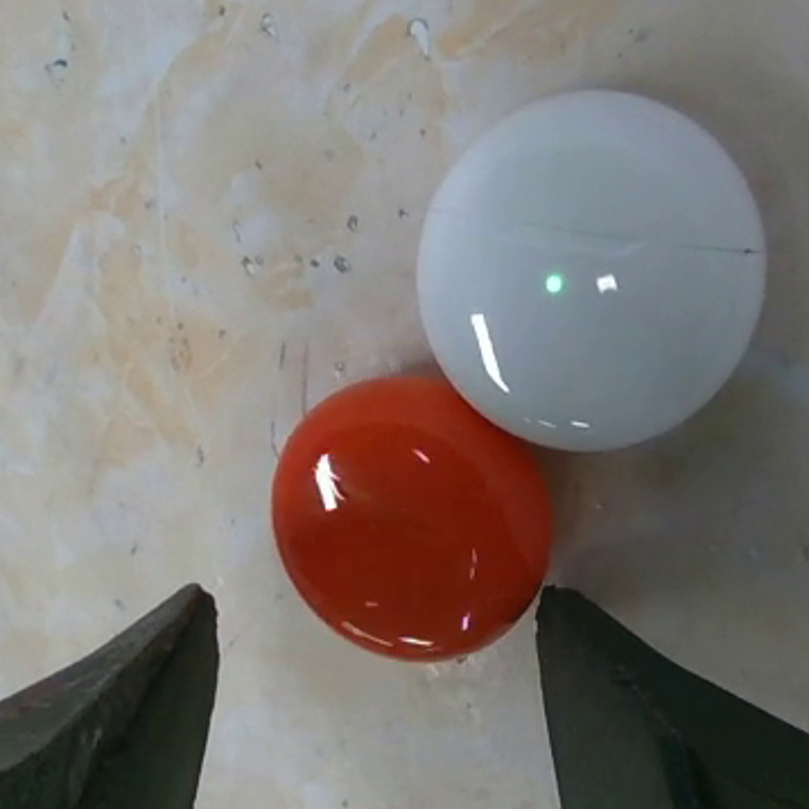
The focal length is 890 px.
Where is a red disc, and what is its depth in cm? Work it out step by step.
Pixel: (410, 507)
Edge pixels: (297, 431), (523, 611)
Size in the image = √((523 − 297)² + (611 − 431)²) = 289 px
Actual size ≈ 4.7 cm
Depth = focal length × actual size ÷ size in the image = 890 × 4.7 ÷ 289 = 14.5 cm
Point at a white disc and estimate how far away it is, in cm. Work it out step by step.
Pixel: (590, 258)
Edge pixels: (465, 397), (717, 145)
Size in the image = √((717 − 465)² + (397 − 145)²) = 356 px
Actual size ≈ 4.8 cm
Depth = focal length × actual size ÷ size in the image = 890 × 4.8 ÷ 356 = 12.0 cm
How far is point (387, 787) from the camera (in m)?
0.19
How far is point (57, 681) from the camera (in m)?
0.10
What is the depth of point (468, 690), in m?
0.17
